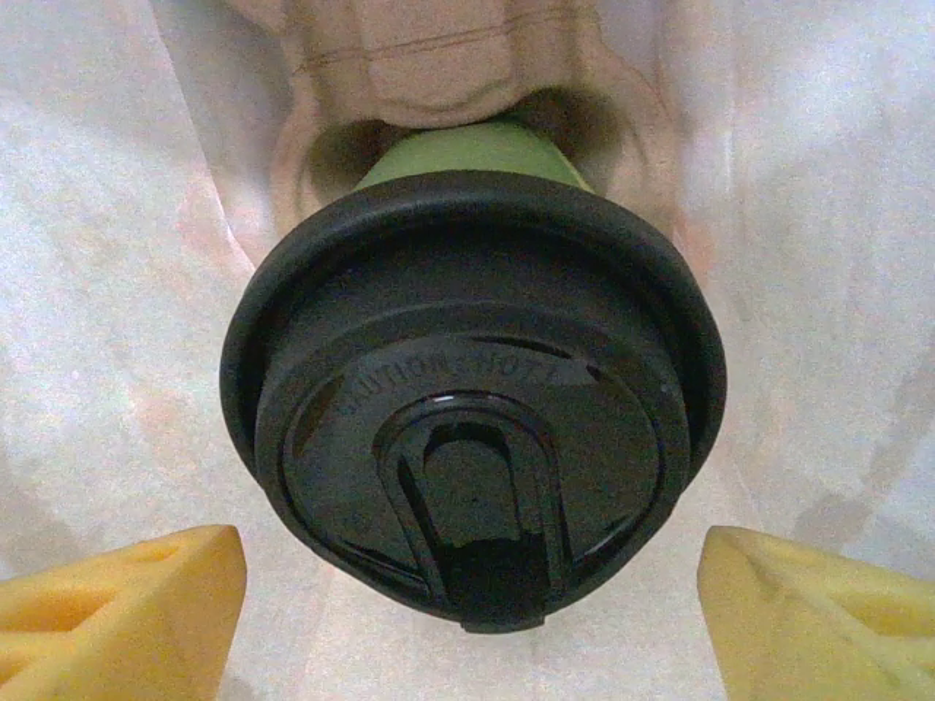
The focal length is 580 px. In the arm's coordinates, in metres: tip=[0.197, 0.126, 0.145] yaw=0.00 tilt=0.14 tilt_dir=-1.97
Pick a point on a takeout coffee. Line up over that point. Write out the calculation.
Takeout coffee: pixel (476, 424)
Where the gripper would land: (475, 516)
Gap right in the picture ≈ 0.000 m
Gap up in the picture ≈ 0.022 m
Picture right, in the arm's axes = (cos(yaw), sin(yaw)) = (cos(0.00), sin(0.00)) = (1.000, 0.000)
Picture up, in the arm's axes = (-sin(yaw), cos(yaw)) = (0.000, 1.000)
Move = gap right × picture right + gap up × picture up = 0.000 × (1.000, 0.000) + 0.022 × (0.000, 1.000) = (0.000, 0.022) m
Goal = tip + move = (0.197, 0.126) + (0.000, 0.022) = (0.197, 0.148) m
Length of the move = √(0.000² + 0.022²) = 0.022 m
Lined up to begin with (within 0.02 m)? 0.022 ≥ 0.02, so no
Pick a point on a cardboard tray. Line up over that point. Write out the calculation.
Cardboard tray: pixel (424, 59)
Where the gripper would land: (475, 516)
Gap right in the picture ≈ -0.017 m
Gap up in the picture ≈ 0.062 m
Picture right, in the arm's axes = (cos(yaw), sin(yaw)) = (cos(0.00), sin(0.00)) = (1.000, 0.000)
Picture up, in the arm's axes = (-sin(yaw), cos(yaw)) = (0.000, 1.000)
Move = gap right × picture right + gap up × picture up = -0.017 × (1.000, 0.000) + 0.062 × (0.000, 1.000) = (-0.017, 0.062) m
Goal = tip + move = (0.197, 0.126) + (-0.017, 0.062) = (0.180, 0.188) m
Length of the move = √((-0.017)² + 0.062²) = 0.064 m
Lined up to begin with (within 0.02 m)? 0.064 ≥ 0.02, so no
